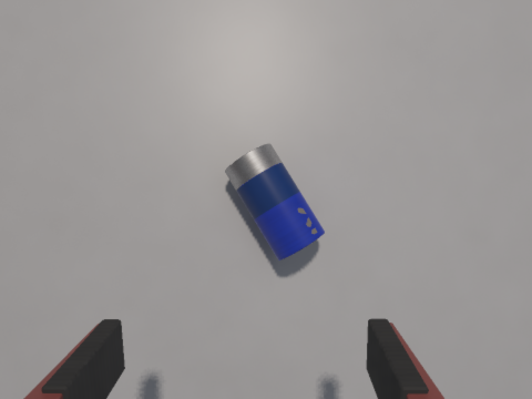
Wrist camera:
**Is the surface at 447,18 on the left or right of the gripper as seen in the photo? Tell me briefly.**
I'm going with right.

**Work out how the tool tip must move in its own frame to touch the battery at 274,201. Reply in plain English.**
To get to the battery at 274,201: 9 mm to the right, 34 mm up and 62 mm forward.

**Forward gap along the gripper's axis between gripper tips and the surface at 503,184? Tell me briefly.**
Roughly 100 mm ahead of the tips.

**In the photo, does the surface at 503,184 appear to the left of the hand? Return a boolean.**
false

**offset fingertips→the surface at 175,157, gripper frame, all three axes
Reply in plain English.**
41 mm to the left, 51 mm up and 90 mm forward from the fingertips.

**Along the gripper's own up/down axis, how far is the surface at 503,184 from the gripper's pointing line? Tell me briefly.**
Nudge it 37 mm up.

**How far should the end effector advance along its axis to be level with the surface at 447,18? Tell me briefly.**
Something like 123 mm.

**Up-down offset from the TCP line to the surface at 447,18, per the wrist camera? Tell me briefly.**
Moving 126 mm up aligns it.

